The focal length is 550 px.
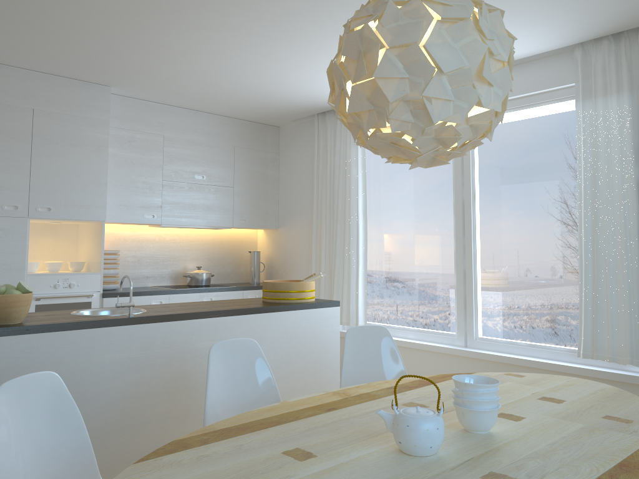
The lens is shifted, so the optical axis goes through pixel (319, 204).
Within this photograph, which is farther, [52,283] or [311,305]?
[52,283]

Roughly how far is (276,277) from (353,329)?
3.23 m

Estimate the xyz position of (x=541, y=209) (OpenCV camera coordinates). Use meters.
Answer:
(1.62, 0.04, 4.03)

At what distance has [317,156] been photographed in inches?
222

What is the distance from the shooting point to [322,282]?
541 centimetres

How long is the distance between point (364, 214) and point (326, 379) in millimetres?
1799

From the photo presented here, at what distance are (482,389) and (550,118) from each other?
9.37 ft

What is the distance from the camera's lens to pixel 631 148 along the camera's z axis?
344 cm

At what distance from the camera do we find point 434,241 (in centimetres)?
471

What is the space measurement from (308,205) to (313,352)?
229cm

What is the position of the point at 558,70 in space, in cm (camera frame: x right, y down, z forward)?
(169, -95, 391)

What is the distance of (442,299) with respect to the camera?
4611 millimetres

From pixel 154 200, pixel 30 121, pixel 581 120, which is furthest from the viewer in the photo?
pixel 154 200

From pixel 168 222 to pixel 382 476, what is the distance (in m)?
4.19

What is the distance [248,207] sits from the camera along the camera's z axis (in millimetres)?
5874

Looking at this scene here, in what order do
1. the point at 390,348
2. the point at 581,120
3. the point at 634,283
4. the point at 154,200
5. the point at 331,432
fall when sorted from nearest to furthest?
the point at 331,432 < the point at 390,348 < the point at 634,283 < the point at 581,120 < the point at 154,200

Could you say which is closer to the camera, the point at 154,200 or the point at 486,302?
the point at 486,302

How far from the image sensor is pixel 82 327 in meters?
2.71

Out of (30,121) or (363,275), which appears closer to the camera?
(30,121)

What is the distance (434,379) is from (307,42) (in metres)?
2.33

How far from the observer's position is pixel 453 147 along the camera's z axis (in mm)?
1815

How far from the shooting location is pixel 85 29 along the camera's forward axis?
3521mm

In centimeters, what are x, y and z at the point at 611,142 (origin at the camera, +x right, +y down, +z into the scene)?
(188, -40, 355)
